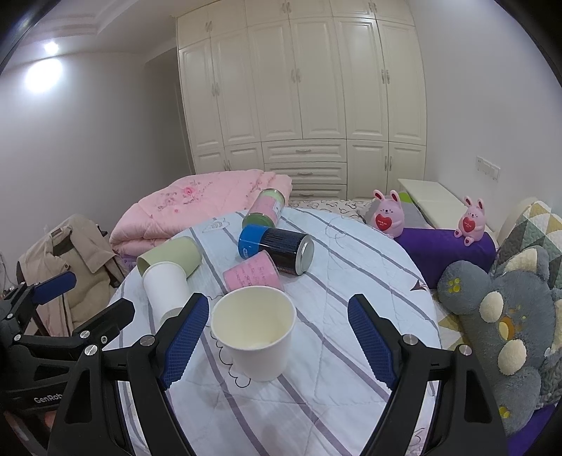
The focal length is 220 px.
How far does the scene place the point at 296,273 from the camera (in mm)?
322

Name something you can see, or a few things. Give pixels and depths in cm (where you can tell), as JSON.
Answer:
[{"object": "round table", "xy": [351, 281], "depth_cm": 30.8}, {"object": "grey plush", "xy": [502, 316]}, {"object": "white paper cup", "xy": [255, 335], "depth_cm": 19.2}, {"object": "purple cushion", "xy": [446, 248], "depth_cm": 55.7}]

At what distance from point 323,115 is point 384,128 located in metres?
0.56

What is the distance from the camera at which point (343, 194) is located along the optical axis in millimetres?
1999

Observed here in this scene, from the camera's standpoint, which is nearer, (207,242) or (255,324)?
(255,324)

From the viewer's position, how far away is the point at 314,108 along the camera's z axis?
1.63 m

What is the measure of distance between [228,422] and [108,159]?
2.77 meters

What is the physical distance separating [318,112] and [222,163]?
1.09 metres

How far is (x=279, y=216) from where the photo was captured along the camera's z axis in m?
0.44

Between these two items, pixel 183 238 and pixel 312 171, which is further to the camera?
pixel 312 171

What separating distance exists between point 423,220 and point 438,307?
0.54 metres

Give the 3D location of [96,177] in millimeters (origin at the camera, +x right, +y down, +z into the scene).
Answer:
(-2003, -691, 1701)

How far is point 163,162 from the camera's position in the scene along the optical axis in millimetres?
2826

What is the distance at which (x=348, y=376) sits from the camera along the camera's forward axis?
0.602 ft

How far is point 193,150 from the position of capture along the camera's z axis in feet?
6.84

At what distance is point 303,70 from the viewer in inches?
56.58

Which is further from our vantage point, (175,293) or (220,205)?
(220,205)

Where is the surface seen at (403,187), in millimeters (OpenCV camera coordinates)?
(911, -382, 1342)
